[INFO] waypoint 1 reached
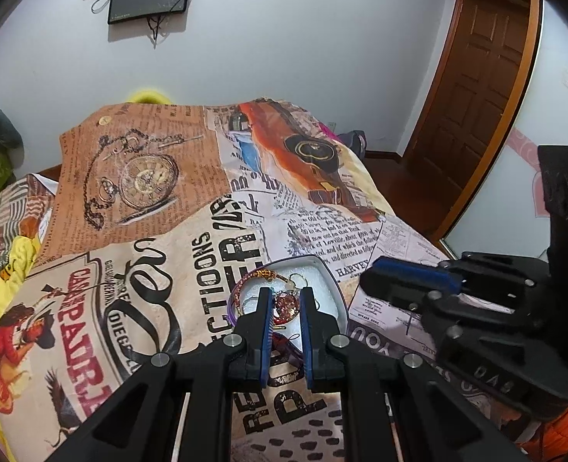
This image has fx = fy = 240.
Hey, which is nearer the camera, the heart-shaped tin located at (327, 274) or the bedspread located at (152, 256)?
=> The heart-shaped tin
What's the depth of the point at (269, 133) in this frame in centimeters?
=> Roughly 62 centimeters
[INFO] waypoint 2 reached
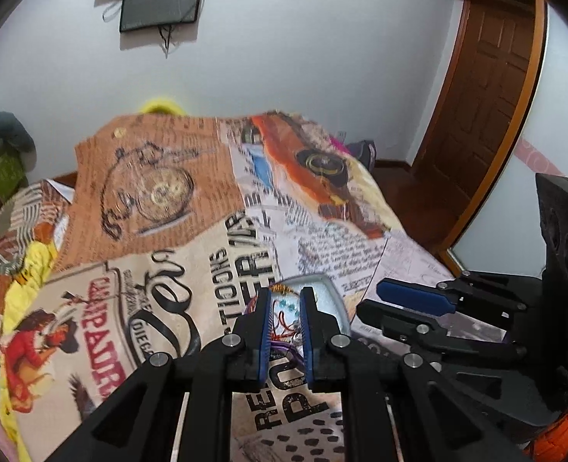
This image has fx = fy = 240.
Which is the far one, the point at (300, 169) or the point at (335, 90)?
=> The point at (335, 90)
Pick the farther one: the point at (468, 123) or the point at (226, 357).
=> The point at (468, 123)
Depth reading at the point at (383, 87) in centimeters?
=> Roughly 140 centimeters
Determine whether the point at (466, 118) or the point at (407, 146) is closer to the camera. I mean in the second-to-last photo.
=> The point at (466, 118)
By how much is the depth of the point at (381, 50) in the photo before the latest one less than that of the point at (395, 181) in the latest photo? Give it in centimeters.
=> 64 centimeters
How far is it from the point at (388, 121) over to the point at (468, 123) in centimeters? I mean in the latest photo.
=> Roughly 69 centimeters
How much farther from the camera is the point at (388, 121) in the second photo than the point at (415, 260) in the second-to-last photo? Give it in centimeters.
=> 137 centimeters
